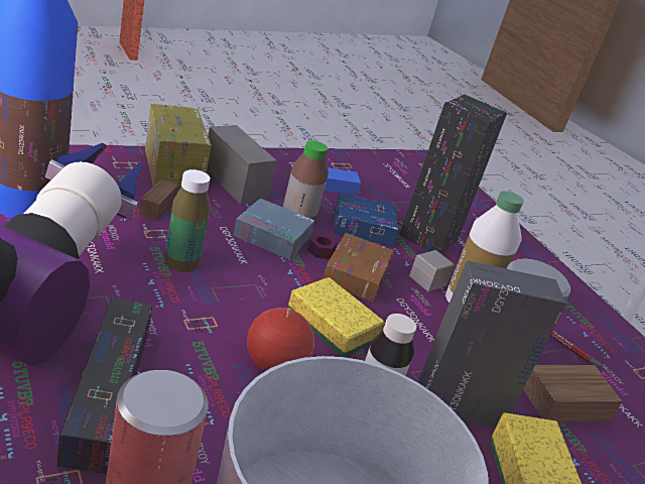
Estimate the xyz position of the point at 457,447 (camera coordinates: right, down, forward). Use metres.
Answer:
(0.110, 0.168, 0.627)

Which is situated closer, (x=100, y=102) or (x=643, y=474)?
(x=643, y=474)

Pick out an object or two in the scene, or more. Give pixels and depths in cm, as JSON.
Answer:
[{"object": "block", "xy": [571, 393], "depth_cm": 83.0}, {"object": "nut", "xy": [321, 246], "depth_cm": 99.1}, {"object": "box", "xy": [175, 142], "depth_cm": 101.6}]

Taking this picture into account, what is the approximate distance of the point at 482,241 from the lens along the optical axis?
923 mm

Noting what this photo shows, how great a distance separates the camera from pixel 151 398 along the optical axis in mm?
556

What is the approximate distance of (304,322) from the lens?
2.553ft

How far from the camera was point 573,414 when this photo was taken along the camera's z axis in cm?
83.3

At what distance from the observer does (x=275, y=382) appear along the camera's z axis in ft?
2.084

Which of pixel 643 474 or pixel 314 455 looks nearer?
pixel 314 455

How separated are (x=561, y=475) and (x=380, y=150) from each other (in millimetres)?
743

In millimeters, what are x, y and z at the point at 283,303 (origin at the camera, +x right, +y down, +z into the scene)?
(-45, 71, 898)

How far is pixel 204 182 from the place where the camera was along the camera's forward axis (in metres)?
0.852

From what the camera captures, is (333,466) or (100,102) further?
(100,102)

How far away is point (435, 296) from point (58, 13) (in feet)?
1.823

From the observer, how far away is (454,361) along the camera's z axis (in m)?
0.755

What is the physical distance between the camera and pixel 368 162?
1.283 m

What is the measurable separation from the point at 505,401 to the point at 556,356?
0.614ft

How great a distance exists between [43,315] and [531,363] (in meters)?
0.462
